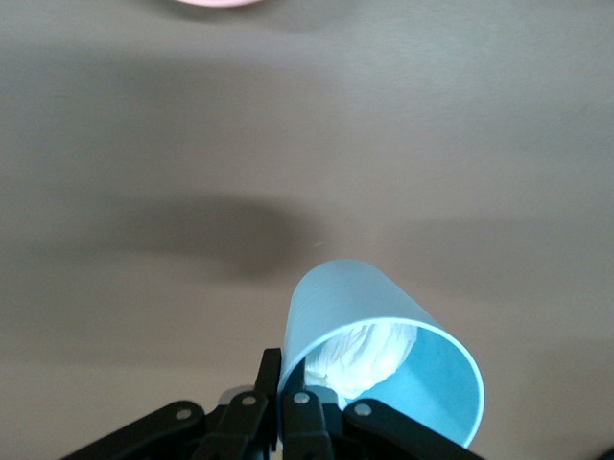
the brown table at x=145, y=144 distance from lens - 267 mm.
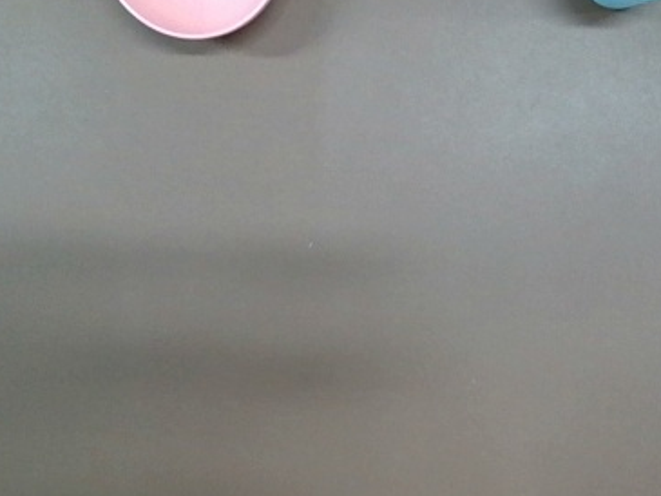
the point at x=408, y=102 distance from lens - 559 mm.
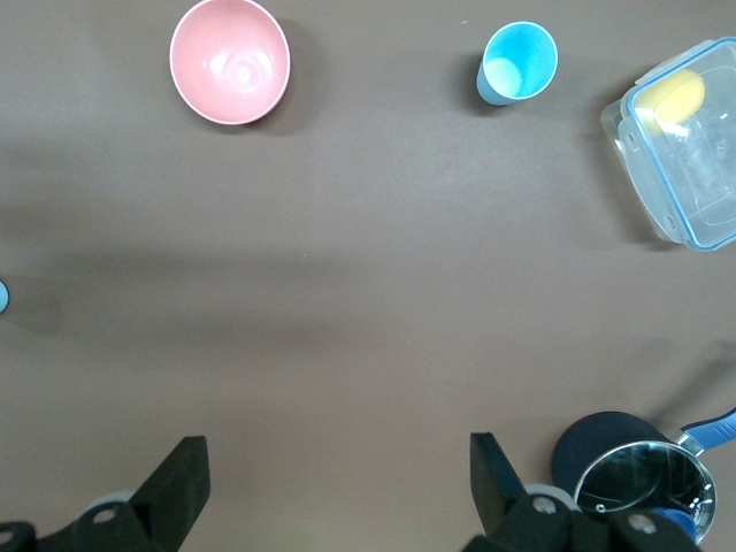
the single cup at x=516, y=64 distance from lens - 524 mm.
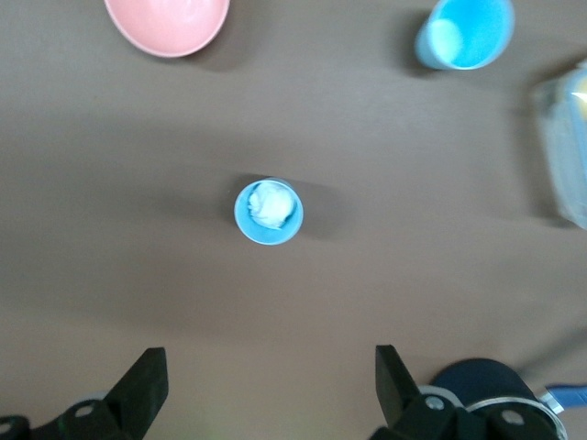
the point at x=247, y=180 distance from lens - 478 mm.
